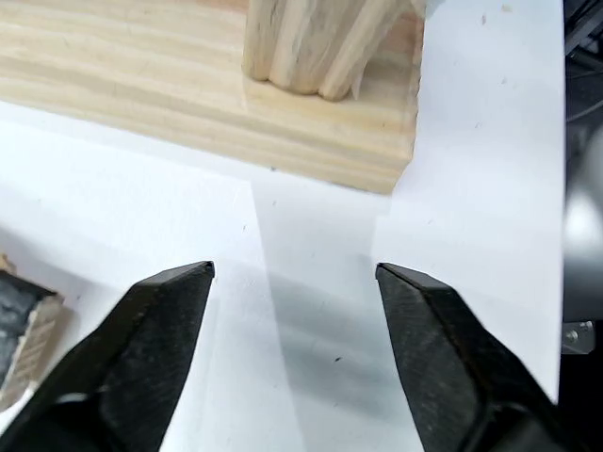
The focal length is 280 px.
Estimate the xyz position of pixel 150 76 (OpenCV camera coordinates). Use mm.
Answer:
(-59, -67, 113)

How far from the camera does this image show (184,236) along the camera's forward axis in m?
0.12

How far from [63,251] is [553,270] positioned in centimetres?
20.8

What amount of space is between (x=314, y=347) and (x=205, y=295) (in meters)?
0.05

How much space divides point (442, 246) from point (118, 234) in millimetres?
137

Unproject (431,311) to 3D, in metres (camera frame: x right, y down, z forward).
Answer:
(0.029, 0.015, 0.064)

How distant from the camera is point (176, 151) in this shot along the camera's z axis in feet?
0.42

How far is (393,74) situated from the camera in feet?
0.40

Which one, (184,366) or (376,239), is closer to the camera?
(184,366)

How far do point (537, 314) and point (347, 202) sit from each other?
93 mm

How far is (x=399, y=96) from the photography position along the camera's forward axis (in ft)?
0.39

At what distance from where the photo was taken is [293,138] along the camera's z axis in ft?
0.38

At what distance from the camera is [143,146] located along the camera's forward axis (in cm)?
12.8

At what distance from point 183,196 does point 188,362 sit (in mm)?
71

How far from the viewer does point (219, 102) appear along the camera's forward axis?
11.2cm

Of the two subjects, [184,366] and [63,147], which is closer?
[184,366]

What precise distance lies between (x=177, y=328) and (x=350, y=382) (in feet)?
0.22

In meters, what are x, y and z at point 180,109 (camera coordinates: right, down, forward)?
(-0.049, -0.056, 0.117)

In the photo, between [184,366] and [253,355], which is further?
[253,355]

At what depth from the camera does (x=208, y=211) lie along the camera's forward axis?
0.12 m

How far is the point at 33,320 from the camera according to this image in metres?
0.09
